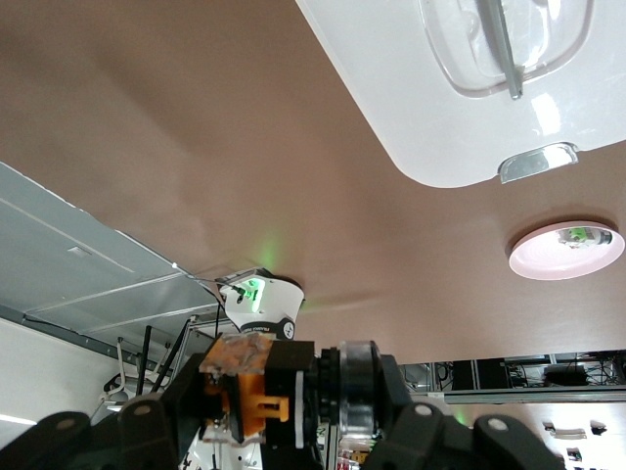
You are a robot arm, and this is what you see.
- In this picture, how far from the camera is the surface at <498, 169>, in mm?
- 359 mm
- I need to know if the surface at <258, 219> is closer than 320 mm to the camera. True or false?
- false
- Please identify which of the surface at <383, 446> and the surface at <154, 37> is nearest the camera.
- the surface at <383, 446>
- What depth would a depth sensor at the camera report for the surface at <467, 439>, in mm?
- 106 mm
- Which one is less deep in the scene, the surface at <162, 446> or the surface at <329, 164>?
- the surface at <162, 446>
